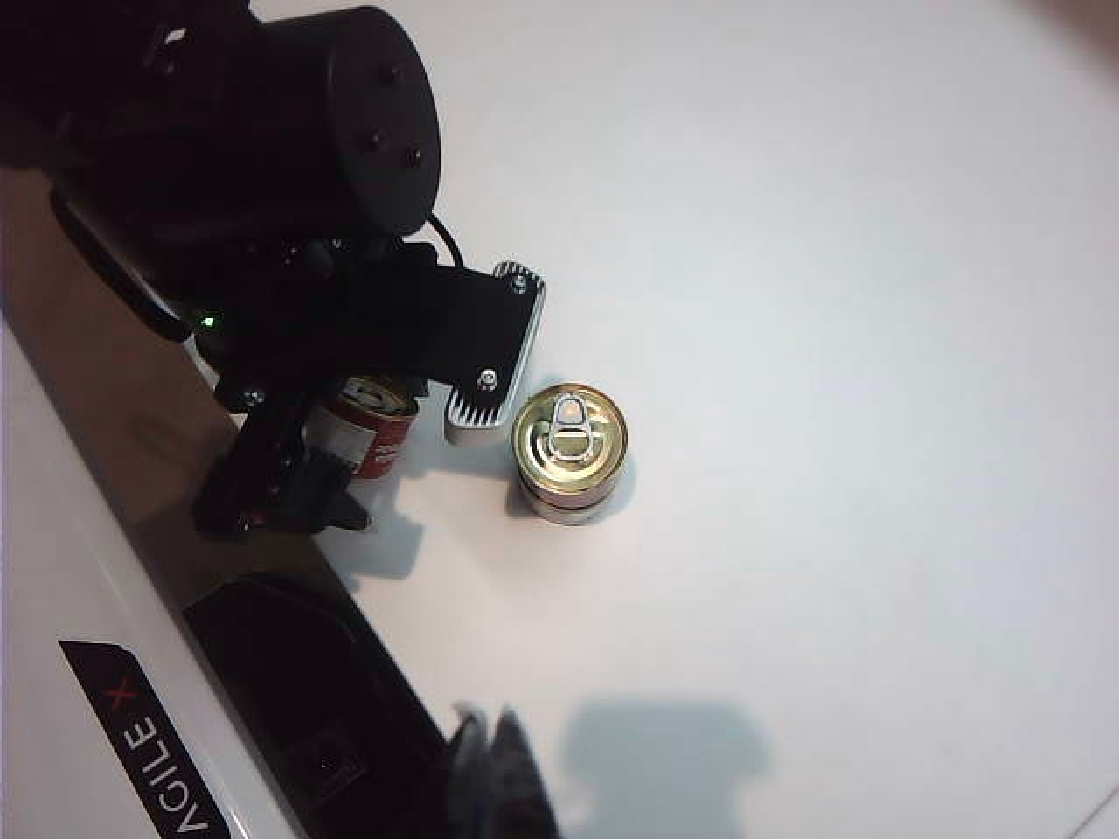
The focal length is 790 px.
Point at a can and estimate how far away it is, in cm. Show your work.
Location: (569, 429)
Endpoints: (514, 453), (625, 453)
Size in pixels = 625 - 514 = 111 px
Actual size ≈ 5.1 cm
Depth = focal length × actual size / size in pixels = 790 × 5.1 / 111 = 36.3 cm
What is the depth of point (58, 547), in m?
0.412
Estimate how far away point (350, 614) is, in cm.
41.2
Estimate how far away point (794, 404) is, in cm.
45.3
